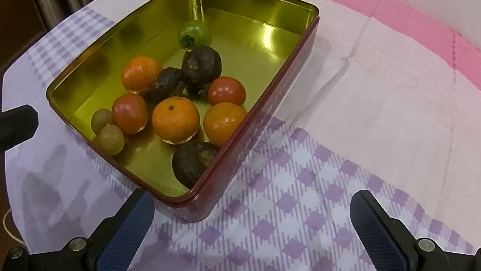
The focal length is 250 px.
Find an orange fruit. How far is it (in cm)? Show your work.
Location: (176, 117)
Endpoints: (156, 133), (195, 107)
Size in pixels = √((195 − 156)² + (133 − 107)²) = 47 px
Real size ≈ 3.7 cm
Distance from the camera = focal length × real size ÷ size in pixels = 250 × 3.7 ÷ 47 = 19.7 cm
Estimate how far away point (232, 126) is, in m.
0.179
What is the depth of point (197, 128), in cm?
19.6
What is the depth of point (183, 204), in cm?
13.2
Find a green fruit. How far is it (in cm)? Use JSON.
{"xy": [110, 139], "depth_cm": 17.7}
